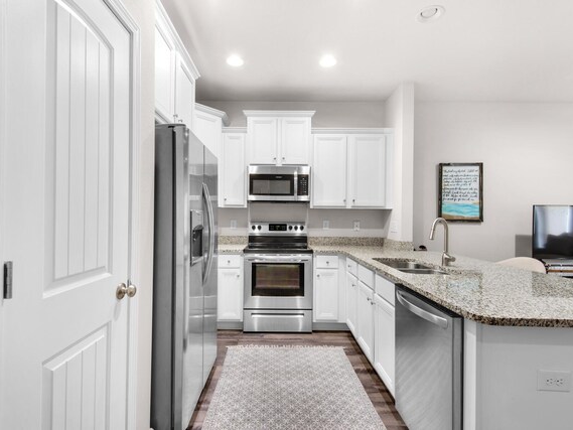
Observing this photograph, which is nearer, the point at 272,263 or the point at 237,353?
the point at 237,353

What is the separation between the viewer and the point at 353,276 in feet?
9.92

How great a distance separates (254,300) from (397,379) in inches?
69.8

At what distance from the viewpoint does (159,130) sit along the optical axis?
1.65 meters

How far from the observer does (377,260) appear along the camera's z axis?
2.69m

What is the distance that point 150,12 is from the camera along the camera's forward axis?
1571 millimetres

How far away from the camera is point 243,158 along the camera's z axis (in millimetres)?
3673

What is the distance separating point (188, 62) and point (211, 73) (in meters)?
0.76

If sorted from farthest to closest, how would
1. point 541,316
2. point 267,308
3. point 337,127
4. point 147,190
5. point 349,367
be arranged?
point 337,127 → point 267,308 → point 349,367 → point 147,190 → point 541,316

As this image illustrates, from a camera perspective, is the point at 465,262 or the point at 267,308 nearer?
the point at 465,262

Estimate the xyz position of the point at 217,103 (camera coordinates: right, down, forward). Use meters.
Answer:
(-0.90, -1.44, 4.01)

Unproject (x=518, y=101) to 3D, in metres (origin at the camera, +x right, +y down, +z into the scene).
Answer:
(2.95, -1.45, 3.96)

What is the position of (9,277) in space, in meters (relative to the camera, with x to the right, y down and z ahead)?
(-0.66, 0.15, 0.74)

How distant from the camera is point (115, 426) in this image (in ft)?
4.14

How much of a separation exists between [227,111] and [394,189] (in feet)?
7.60

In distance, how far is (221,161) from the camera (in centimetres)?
364

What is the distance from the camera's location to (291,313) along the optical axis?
3.34 meters

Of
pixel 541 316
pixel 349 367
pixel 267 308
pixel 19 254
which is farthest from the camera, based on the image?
pixel 267 308

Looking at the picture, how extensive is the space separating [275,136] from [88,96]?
106 inches

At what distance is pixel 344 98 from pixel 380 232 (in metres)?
1.76

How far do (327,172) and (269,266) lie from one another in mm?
1315

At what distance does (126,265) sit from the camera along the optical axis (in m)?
1.33

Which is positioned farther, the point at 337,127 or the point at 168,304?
the point at 337,127
